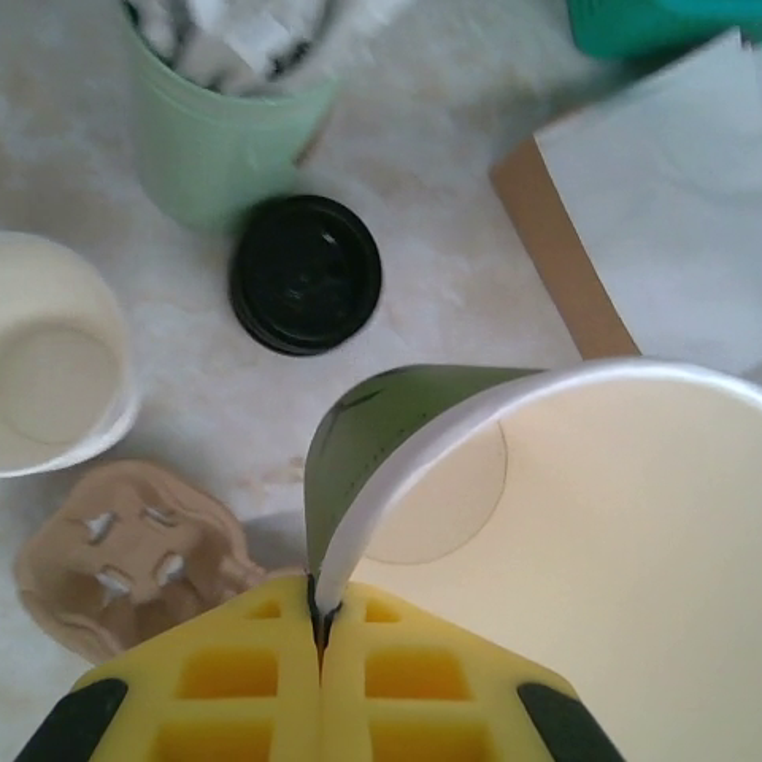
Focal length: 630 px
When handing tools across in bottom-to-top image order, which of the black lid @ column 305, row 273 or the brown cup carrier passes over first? the brown cup carrier
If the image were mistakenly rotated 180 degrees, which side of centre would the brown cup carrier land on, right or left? right
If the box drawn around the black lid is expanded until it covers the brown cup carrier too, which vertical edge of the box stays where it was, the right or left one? right
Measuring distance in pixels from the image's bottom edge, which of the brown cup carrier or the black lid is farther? the black lid
